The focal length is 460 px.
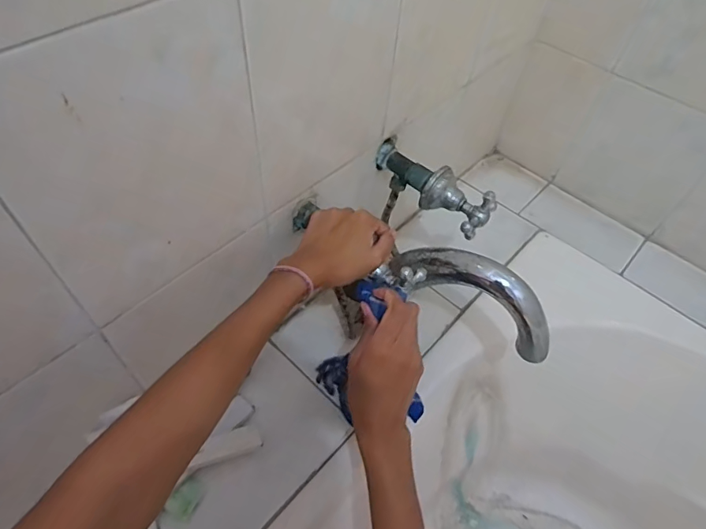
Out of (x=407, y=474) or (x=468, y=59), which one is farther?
(x=468, y=59)

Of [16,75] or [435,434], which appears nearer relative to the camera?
[16,75]

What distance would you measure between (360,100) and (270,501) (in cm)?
48.6

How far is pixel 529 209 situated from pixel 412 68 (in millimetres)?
441

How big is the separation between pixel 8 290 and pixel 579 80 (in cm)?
84.5

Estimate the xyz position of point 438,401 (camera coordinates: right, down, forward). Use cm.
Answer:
(12.6, 20.3, 69.1)

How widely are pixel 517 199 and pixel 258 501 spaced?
691 millimetres

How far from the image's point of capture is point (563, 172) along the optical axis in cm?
90.0

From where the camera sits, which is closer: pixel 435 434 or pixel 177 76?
pixel 177 76

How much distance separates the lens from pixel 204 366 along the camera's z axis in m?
0.367

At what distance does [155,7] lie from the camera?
0.290 metres

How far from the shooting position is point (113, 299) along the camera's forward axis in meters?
0.414

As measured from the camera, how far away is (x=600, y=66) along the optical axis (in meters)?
0.752

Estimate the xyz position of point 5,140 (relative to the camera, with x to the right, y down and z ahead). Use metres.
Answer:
(-0.206, -0.073, 0.270)

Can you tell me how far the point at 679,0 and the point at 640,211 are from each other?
1.127 ft

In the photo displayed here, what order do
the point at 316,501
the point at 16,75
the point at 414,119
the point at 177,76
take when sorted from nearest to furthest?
1. the point at 16,75
2. the point at 177,76
3. the point at 316,501
4. the point at 414,119

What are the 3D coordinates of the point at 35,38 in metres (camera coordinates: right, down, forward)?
(-0.175, -0.125, 0.251)

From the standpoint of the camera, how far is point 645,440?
948mm

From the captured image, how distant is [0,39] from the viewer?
0.783 ft

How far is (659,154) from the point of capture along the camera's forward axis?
0.768 meters

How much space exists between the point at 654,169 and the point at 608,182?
0.078 meters

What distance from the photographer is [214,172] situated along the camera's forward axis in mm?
416

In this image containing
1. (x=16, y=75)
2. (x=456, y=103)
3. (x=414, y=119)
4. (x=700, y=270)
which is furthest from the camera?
(x=700, y=270)
